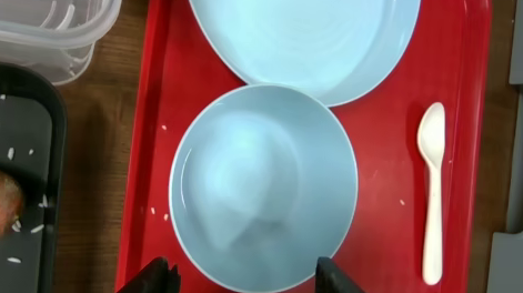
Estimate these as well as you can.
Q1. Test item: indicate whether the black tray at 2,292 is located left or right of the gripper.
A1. left

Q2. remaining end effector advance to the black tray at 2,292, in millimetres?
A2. 69

